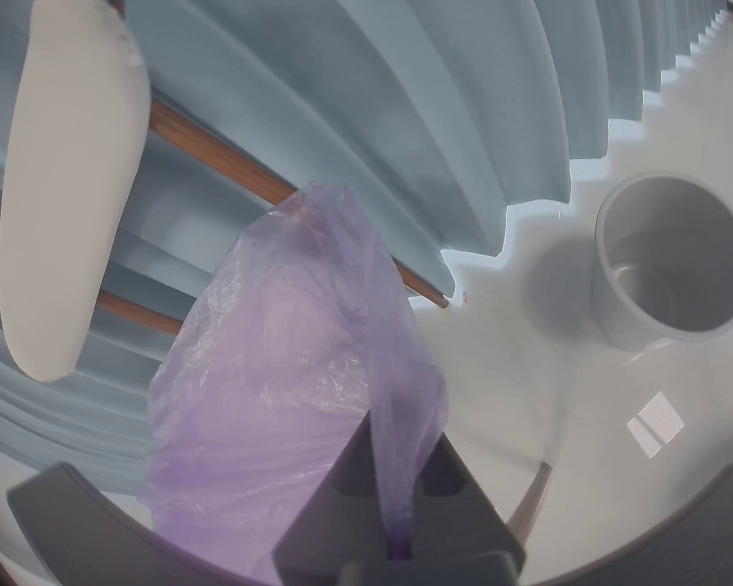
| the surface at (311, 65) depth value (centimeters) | 23 |
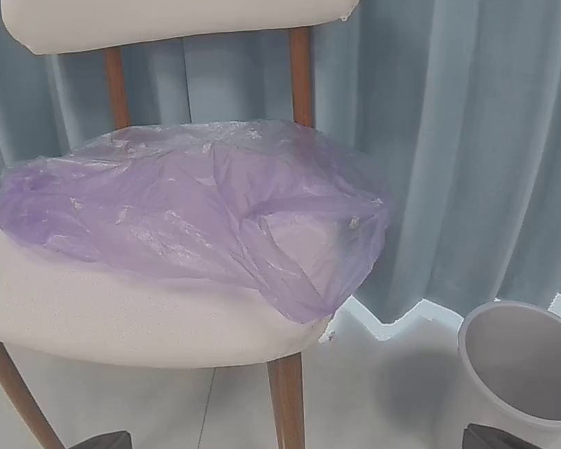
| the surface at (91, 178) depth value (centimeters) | 29 |
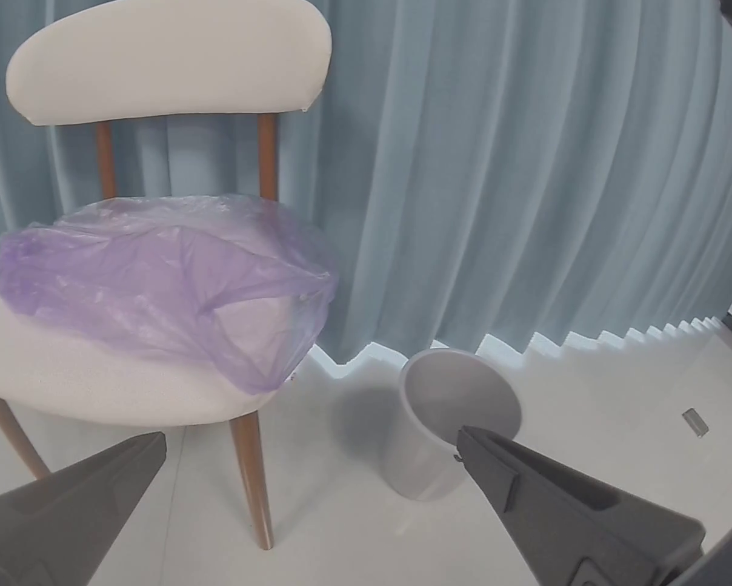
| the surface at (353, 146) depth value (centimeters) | 57 |
